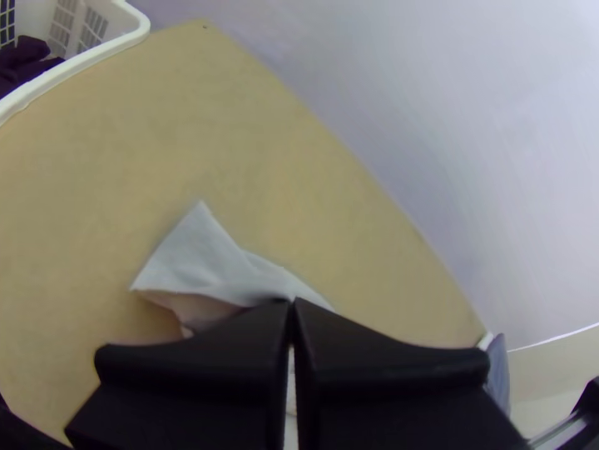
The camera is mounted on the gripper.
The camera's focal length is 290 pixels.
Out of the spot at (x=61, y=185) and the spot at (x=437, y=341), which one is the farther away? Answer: The spot at (x=437, y=341)
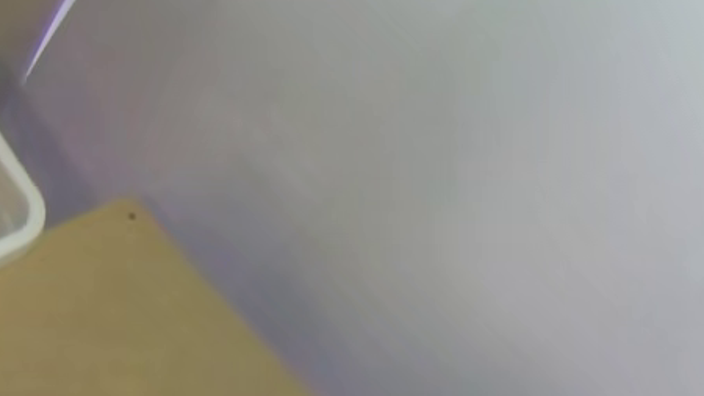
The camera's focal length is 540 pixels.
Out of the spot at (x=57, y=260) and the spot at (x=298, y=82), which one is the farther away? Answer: The spot at (x=298, y=82)
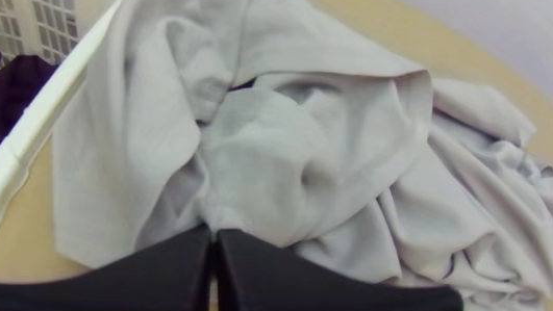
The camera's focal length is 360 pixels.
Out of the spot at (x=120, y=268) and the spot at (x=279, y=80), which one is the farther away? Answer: The spot at (x=279, y=80)
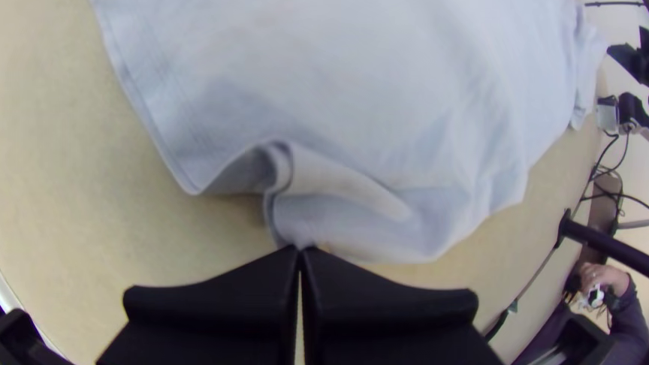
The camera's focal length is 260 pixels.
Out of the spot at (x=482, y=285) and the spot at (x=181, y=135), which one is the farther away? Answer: The spot at (x=482, y=285)
